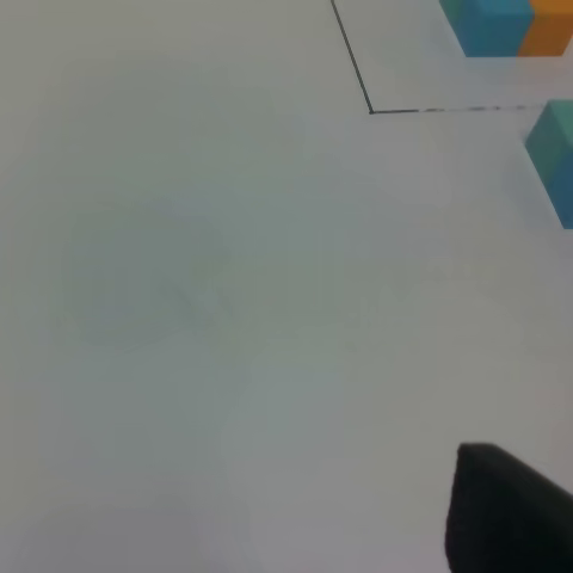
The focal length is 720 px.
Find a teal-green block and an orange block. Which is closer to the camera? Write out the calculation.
Teal-green block: at (550, 140), depth ≈ 46.5 cm
Orange block: at (550, 32), depth ≈ 54.0 cm
Compare the depths: 46.5 < 54.0
Closer: teal-green block
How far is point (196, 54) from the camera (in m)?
0.541
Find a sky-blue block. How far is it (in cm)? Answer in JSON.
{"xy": [492, 26], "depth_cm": 53.7}
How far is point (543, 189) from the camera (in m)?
0.468
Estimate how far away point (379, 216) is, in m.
0.452
